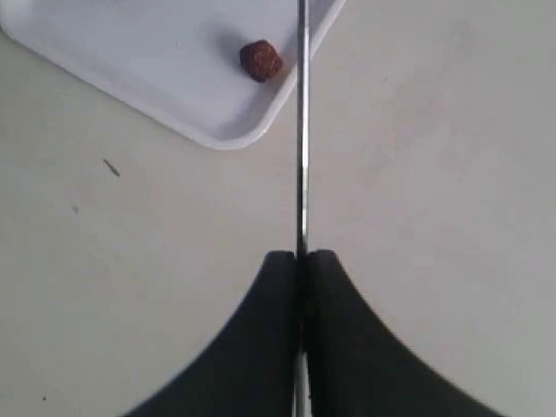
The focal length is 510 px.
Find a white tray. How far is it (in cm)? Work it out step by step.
Location: (156, 42)
Endpoints: (7, 33), (294, 33)
Size in pixels = 294 − 7 = 287 px
Physical size ≈ 18.0 cm
Depth = focal length × physical size / size in pixels = 510 × 18.0 / 287 = 32.0 cm
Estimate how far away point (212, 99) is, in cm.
32.1
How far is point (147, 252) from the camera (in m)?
0.308
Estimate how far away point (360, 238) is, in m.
0.309
